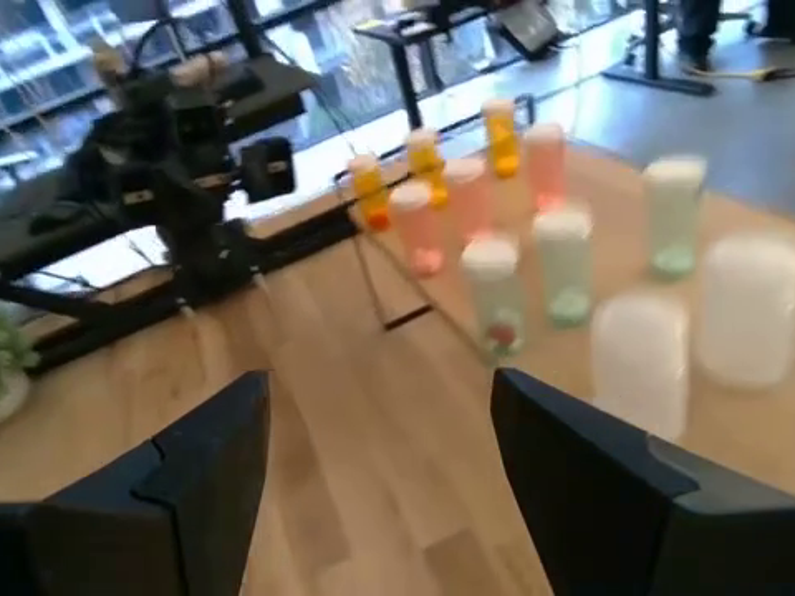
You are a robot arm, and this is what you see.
lens-to-pink bottle seen at column 414, row 217 distance (millimetres)	344
the pink bottle seen at column 414, row 217 actual length (millimetres)	65
the pink bottle seen at column 414, row 217 est. width (millimetres)	27
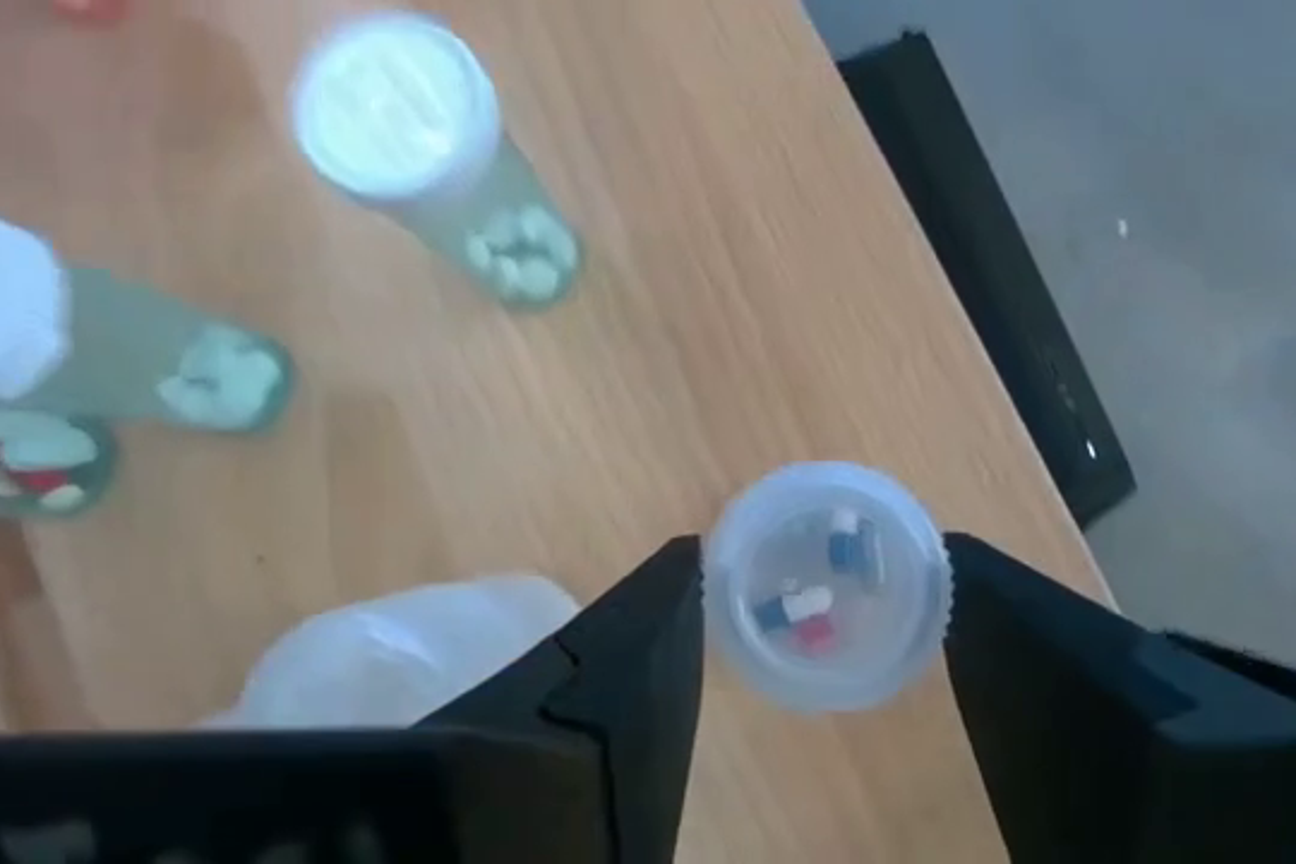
lens-to-white-capped bottle seen at column 404, row 142 distance (millimetres)	103
the white-capped bottle seen at column 404, row 142 est. width (millimetres)	23
